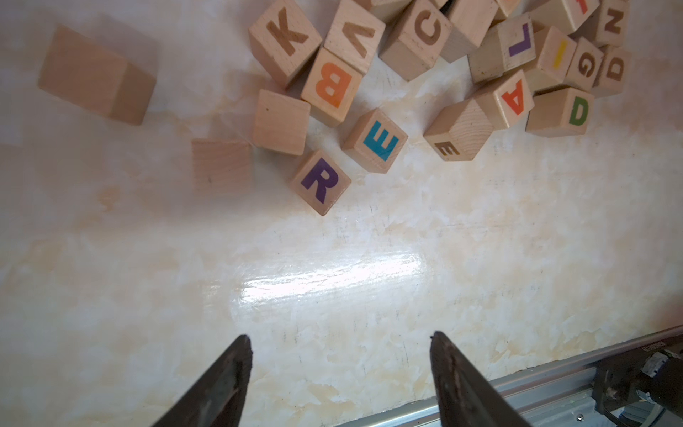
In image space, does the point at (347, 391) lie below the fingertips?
Yes.
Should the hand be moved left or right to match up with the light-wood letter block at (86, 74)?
I'm going with left.
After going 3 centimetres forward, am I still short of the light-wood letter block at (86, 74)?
yes
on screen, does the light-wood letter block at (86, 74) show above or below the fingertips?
In the photo, the light-wood letter block at (86, 74) is above the fingertips.
